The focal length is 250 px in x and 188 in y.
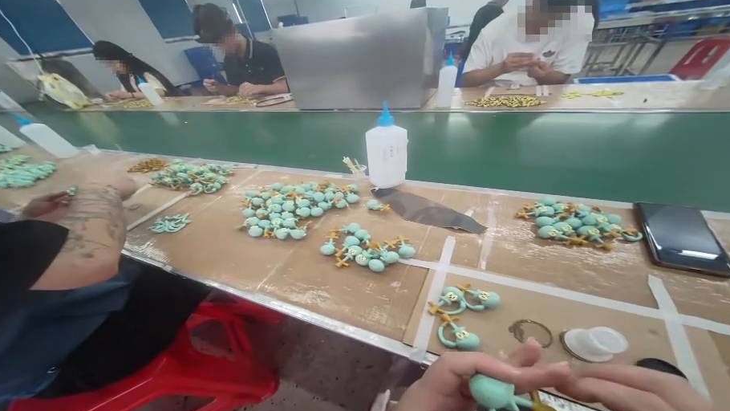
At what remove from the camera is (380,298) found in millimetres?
336

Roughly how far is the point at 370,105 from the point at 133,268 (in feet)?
3.563

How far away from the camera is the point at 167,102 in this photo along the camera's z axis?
189.3cm

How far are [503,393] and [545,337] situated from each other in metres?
0.193

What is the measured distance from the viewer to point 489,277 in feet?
1.133

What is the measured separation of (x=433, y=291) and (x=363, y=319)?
10.7 centimetres

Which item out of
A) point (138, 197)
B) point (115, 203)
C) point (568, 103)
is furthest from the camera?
point (568, 103)

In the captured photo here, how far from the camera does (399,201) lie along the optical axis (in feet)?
1.744

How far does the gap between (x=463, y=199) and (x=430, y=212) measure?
8.1cm

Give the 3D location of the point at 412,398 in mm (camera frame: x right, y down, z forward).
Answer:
(32, 173, 153)

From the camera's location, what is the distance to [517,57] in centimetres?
109.4

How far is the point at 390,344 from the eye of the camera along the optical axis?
0.920 feet

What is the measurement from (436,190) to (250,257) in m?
0.400

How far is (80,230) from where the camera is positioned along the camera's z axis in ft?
1.094

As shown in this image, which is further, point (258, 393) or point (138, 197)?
point (258, 393)

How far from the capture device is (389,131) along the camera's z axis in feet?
1.631

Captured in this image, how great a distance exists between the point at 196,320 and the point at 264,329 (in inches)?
10.26

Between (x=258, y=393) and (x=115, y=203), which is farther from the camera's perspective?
(x=258, y=393)

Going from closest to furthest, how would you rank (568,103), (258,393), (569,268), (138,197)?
1. (569,268)
2. (138,197)
3. (258,393)
4. (568,103)

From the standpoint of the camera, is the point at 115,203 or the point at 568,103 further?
the point at 568,103

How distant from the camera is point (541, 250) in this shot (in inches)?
15.42

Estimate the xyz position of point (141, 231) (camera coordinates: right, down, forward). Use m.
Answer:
(-0.497, 0.075, 0.539)

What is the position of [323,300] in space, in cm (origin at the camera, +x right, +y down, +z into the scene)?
(-5.9, 17.9, 34.0)
